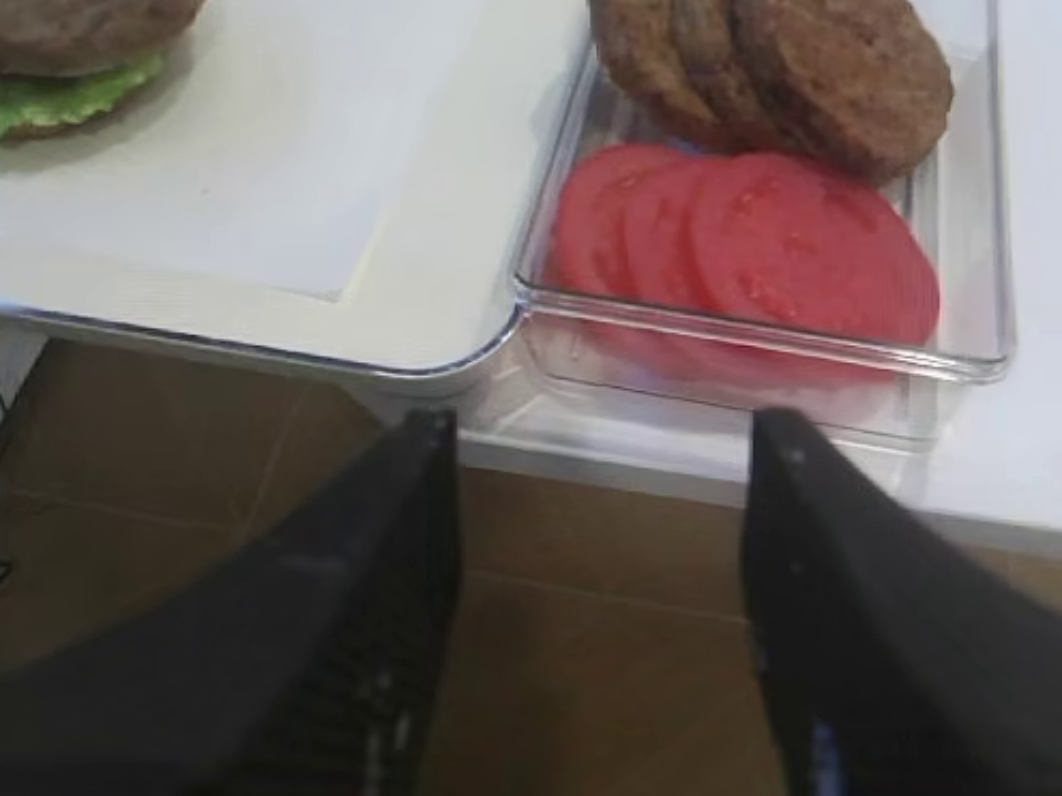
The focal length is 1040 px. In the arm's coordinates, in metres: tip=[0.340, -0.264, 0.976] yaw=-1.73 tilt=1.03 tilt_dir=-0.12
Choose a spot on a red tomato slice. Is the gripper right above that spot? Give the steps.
Red tomato slice: at (801, 247)
Spot straight below the gripper: (638, 780)
Error right in the image ≈ 0.052 m
Error up in the image ≈ 0.143 m
Image right, in the arm's axes = (cos(yaw), sin(yaw)) = (cos(-1.73), sin(-1.73)) = (-0.159, -0.987)
Image up, in the arm's axes = (-sin(yaw), cos(yaw)) = (0.987, -0.159)
Move = error right × image right + error up × image up = 0.052 × (-0.159, -0.987) + 0.143 × (0.987, -0.159) = (0.133, -0.074) m
New position = tip + move = (0.340, -0.264) + (0.133, -0.074) = (0.473, -0.338) m
Length of the move = √(0.133² + (-0.074)²) = 0.152 m
Lined up (within 0.02 m)? 0.152 ≥ 0.02, so no
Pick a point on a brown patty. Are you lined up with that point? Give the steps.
Brown patty: at (839, 54)
Spot straight below the gripper: (638, 780)
Error right in the image ≈ 0.070 m
Error up in the image ≈ 0.210 m
Image right, in the arm's axes = (cos(yaw), sin(yaw)) = (cos(-1.73), sin(-1.73)) = (-0.159, -0.987)
Image up, in the arm's axes = (-sin(yaw), cos(yaw)) = (0.987, -0.159)
Move = error right × image right + error up × image up = 0.070 × (-0.159, -0.987) + 0.210 × (0.987, -0.159) = (0.196, -0.102) m
New position = tip + move = (0.340, -0.264) + (0.196, -0.102) = (0.536, -0.366) m
Length of the move = √(0.196² + (-0.102)²) = 0.221 m
Lined up (within 0.02 m)? 0.221 ≥ 0.02, so no
